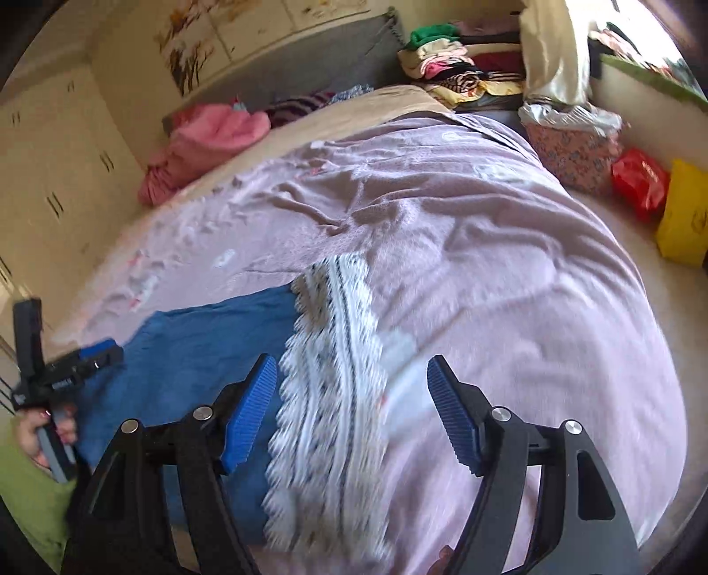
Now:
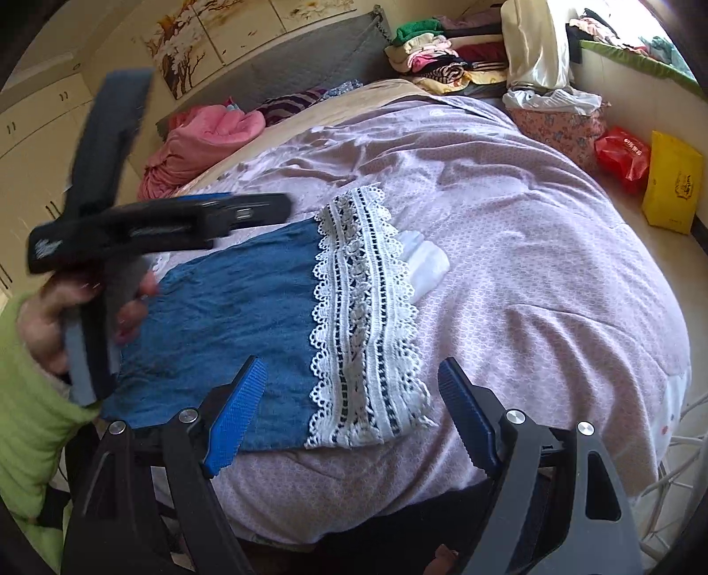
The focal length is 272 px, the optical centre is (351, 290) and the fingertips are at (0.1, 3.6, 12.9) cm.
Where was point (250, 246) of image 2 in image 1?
[224, 312]
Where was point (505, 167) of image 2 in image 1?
[529, 234]
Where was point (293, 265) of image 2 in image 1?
[264, 345]
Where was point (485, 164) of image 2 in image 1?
[505, 228]
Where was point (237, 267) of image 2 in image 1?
[210, 336]
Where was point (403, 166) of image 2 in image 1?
[404, 224]
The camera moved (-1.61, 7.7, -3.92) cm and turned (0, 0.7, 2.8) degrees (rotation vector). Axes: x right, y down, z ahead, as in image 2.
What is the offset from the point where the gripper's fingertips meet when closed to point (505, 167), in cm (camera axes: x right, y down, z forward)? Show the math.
Same point in image 1: (529, 234)
Lens distortion: too large to triangulate
Depth ≈ 23.7 cm
Right of the camera ≈ 16.6 cm
Down from the camera ≈ -13.2 cm
From the fingertips = (right, down, depth) - fingertips = (16.6, -13.2, 23.7) - (0.1, 3.6, 12.9) = (16.5, -16.8, 10.8) cm
Between the fingers? no
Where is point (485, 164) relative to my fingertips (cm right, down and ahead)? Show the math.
Same point in image 1: (505, 228)
Lens distortion: too large to triangulate
Depth ≈ 25.3 cm
Right of the camera ≈ 14.9 cm
Down from the camera ≈ -14.0 cm
From the fingertips = (right, down, depth) - fingertips = (14.9, -14.0, 25.3) - (0.1, 3.6, 12.9) = (14.8, -17.6, 12.4) cm
Between the fingers? no
